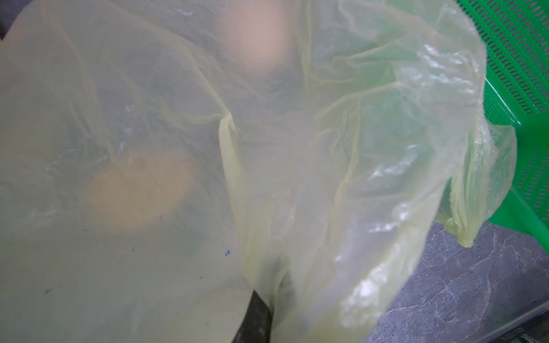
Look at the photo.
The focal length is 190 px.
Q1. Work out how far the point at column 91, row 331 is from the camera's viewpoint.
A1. Estimated at 0.190 m.

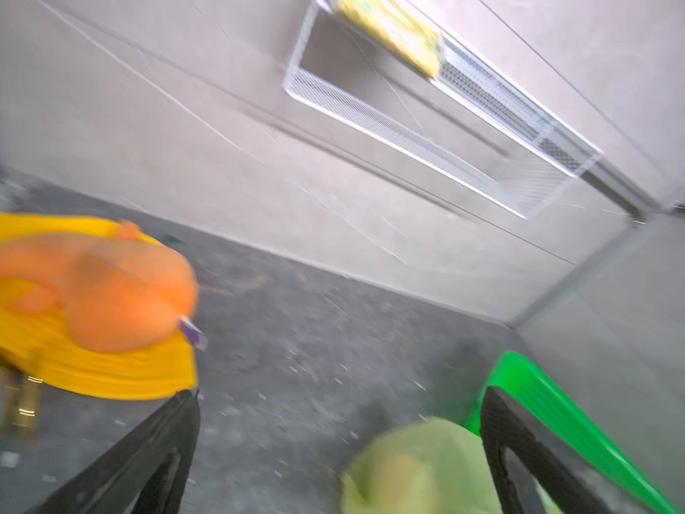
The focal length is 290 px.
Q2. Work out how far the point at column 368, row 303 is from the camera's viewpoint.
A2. Estimated at 0.595 m.

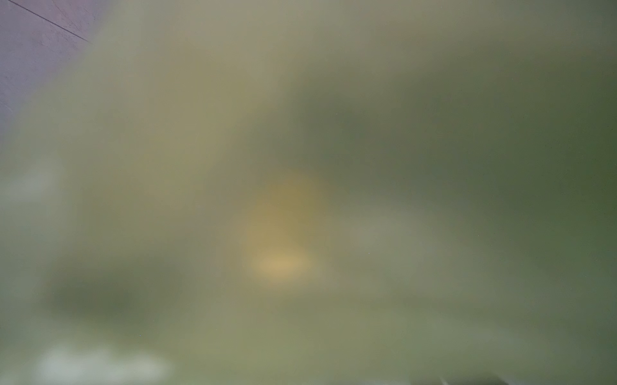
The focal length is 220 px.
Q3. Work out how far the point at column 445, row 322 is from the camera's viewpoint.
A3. Estimated at 0.153 m.

